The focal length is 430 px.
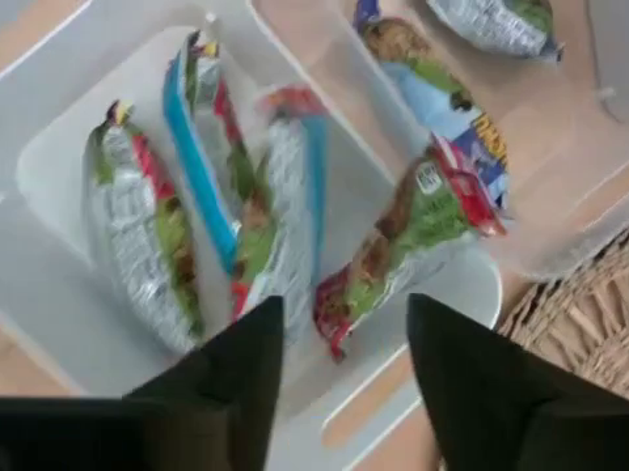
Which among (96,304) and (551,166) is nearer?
(96,304)

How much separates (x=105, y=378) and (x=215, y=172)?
3.71 inches

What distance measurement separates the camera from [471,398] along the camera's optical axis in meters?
0.071

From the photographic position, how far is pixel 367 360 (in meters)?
0.236

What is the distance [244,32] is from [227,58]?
0.060 ft

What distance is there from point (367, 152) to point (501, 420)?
0.182 metres

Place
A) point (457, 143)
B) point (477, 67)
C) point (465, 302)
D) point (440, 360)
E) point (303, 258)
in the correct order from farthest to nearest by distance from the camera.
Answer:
point (477, 67)
point (457, 143)
point (303, 258)
point (465, 302)
point (440, 360)

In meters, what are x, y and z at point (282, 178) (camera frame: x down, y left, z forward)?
(-0.025, 0.014, 0.186)

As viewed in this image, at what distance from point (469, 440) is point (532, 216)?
21.5 cm

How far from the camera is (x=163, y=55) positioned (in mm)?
179

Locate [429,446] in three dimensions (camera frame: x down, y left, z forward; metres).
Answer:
(0.122, -0.066, 0.245)

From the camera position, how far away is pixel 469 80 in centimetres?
24.4

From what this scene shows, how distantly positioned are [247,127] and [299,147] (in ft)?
0.094

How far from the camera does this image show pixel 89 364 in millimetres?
139

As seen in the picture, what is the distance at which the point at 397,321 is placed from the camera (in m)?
0.232

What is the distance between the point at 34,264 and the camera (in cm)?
14.8

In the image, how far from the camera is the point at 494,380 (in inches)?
2.54

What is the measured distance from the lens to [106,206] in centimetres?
17.4

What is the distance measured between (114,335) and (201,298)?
0.040 meters

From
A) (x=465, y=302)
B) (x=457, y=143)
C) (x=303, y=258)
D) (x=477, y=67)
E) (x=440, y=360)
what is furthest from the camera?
(x=477, y=67)

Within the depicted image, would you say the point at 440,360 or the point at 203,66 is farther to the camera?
the point at 203,66

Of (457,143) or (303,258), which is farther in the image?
(457,143)

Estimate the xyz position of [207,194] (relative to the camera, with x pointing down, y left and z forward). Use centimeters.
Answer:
(-1.8, 4.7, 18.2)
